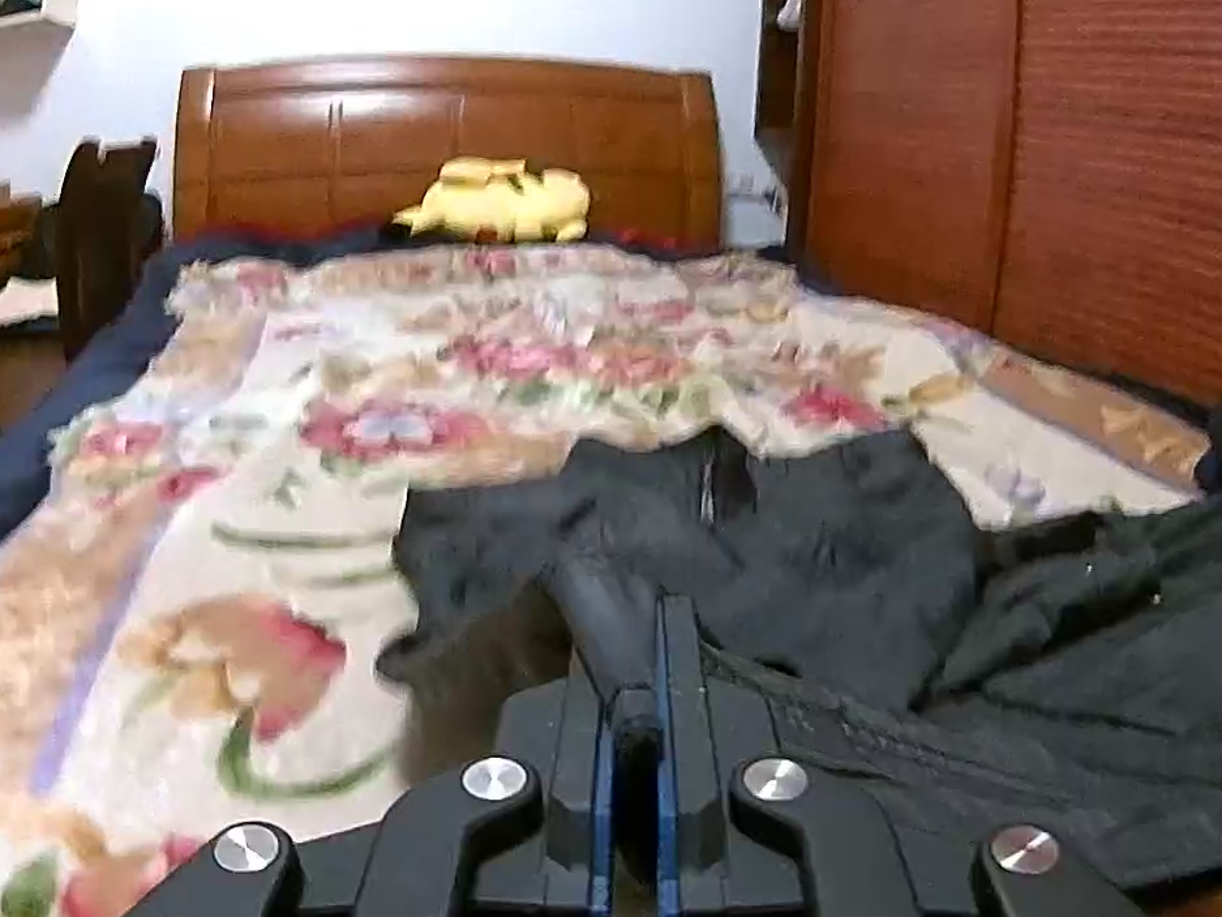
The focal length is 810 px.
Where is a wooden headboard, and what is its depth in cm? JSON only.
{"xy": [291, 146], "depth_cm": 168.9}
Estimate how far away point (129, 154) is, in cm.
116.7
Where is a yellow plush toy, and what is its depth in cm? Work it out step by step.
Pixel: (479, 198)
Edge pixels: (426, 194), (588, 206)
Apparent size = sqrt((588 - 426)**2 + (206 - 194)**2) = 162 px
Physical size ~ 36.1 cm
Distance from the camera = focal length * physical size / apparent size = 810 * 36.1 / 162 = 180.5 cm
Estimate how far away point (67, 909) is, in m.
0.23
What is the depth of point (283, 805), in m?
0.32
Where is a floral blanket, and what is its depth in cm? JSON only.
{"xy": [153, 669], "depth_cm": 39.9}
